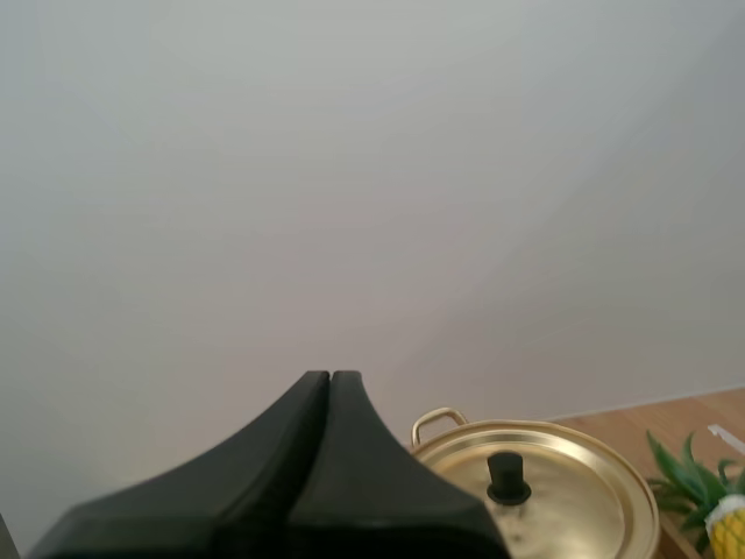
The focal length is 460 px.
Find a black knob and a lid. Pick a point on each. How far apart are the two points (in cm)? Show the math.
Black knob: pixel (508, 489), depth ≈ 28.8 cm
Lid: pixel (562, 497), depth ≈ 28.6 cm
Offset across the image ≈ 3.5 cm
Depth offset = 28.8 − 28.6 = 0.2 cm
Distance = √(offset across the image² + depth offset²) = √(3.5² + 0.2²) = 3.5 cm
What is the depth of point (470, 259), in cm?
46.9
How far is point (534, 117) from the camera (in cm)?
43.8
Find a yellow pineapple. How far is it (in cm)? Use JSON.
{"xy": [710, 500], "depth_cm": 29.0}
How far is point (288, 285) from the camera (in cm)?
47.4
